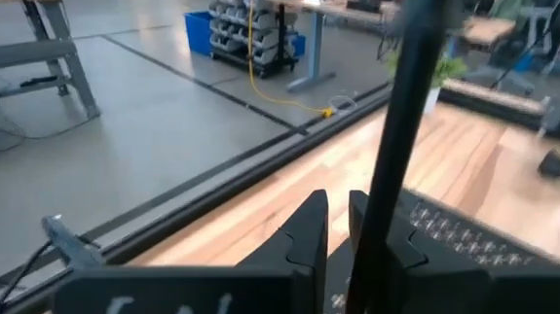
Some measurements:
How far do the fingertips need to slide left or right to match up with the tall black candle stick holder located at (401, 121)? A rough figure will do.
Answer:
Right by 7mm
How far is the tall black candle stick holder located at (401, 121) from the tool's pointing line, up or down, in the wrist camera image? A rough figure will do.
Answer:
Up by 41mm
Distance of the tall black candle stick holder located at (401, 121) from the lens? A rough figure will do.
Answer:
59mm
